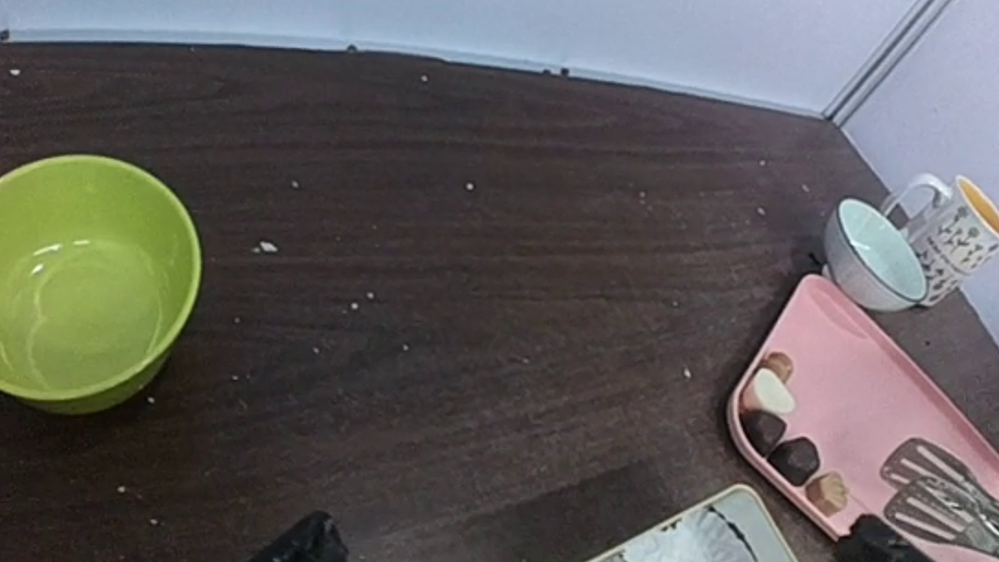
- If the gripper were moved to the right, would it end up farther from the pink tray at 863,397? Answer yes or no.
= No.
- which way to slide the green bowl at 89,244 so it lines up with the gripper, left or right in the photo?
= right
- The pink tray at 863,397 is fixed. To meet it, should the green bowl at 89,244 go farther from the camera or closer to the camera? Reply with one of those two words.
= farther
